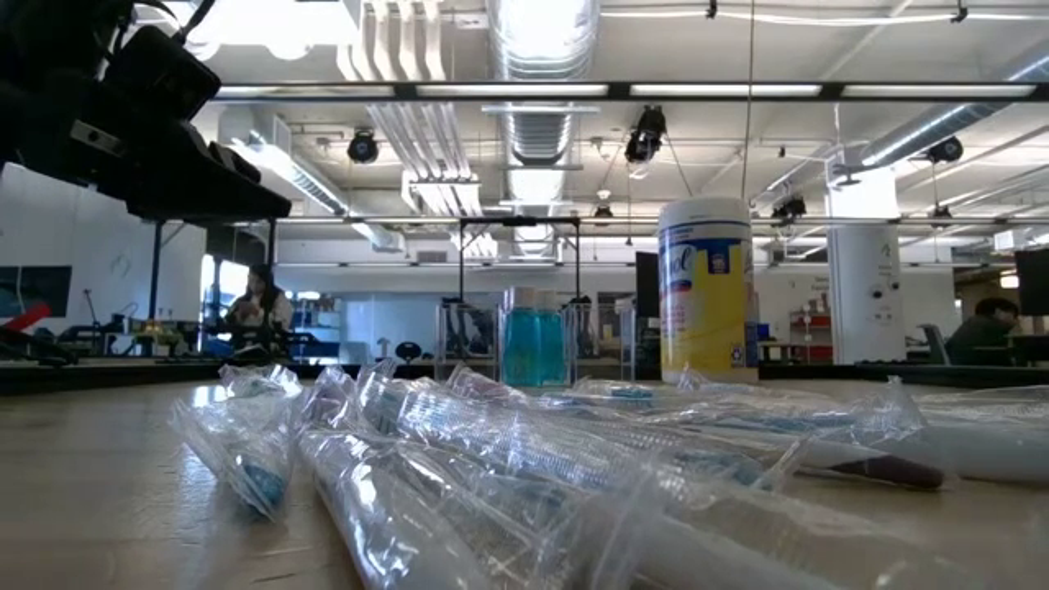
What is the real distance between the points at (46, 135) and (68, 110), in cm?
1.6
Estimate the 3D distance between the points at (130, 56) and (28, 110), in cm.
9.4
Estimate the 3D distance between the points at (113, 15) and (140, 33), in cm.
6.3
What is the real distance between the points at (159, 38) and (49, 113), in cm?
10.4
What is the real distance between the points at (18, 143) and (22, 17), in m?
0.138
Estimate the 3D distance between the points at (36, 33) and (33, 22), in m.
0.007
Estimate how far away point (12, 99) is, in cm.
33.1
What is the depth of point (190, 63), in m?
0.359
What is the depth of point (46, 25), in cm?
33.8
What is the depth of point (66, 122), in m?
0.268
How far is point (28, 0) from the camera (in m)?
0.334
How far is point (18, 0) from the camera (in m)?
0.333
